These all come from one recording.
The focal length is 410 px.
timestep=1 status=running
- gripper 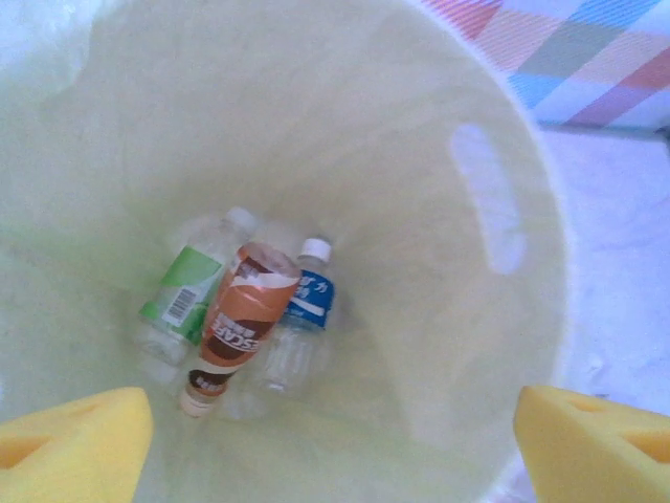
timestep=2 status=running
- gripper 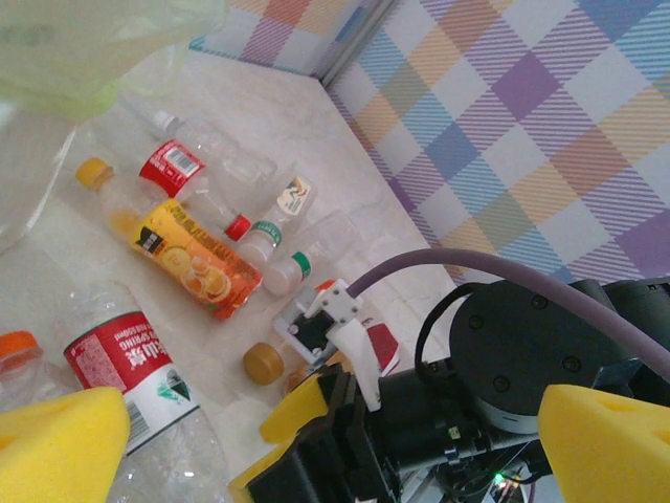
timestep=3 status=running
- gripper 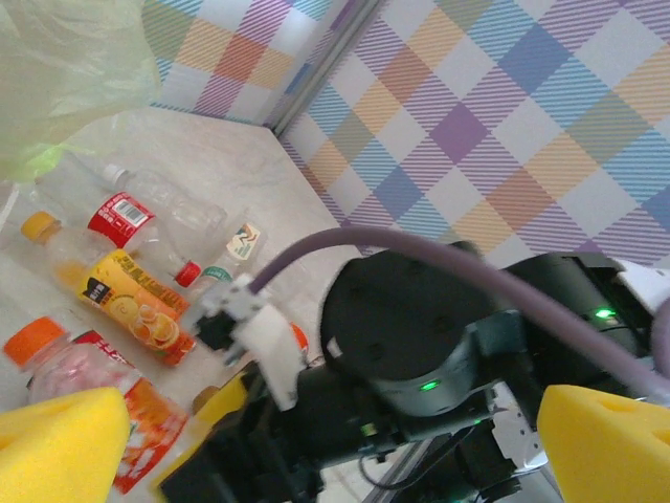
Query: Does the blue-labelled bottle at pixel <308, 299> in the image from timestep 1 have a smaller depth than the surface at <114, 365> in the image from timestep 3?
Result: no
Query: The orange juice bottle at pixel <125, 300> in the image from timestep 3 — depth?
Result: 39.9 centimetres
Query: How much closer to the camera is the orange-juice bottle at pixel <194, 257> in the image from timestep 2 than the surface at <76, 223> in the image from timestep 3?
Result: 7.9 centimetres
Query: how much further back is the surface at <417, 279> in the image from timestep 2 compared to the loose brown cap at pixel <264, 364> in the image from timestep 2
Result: 33.1 centimetres
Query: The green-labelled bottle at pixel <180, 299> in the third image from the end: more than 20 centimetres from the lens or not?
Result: yes
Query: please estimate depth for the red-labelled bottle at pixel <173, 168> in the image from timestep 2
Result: 43.7 centimetres
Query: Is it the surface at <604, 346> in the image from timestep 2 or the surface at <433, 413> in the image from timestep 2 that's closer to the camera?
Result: the surface at <604, 346> in the image from timestep 2
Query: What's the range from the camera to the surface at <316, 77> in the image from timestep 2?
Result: 96.7 centimetres
